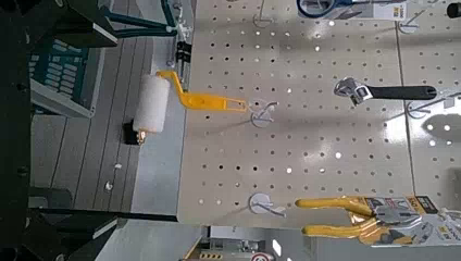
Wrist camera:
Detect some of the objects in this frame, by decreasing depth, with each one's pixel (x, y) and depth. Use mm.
metal pegboard hook: [259, 21]; 461 mm
metal pegboard hook: [408, 26]; 458 mm
metal pegboard hook: [416, 110]; 420 mm
metal pegboard hook: [261, 117]; 419 mm
metal pegboard hook: [260, 203]; 386 mm
teal plastic crate: [58, 65]; 343 mm
yellow paint roller: [150, 115]; 323 mm
yellow handled pliers: [366, 222]; 296 mm

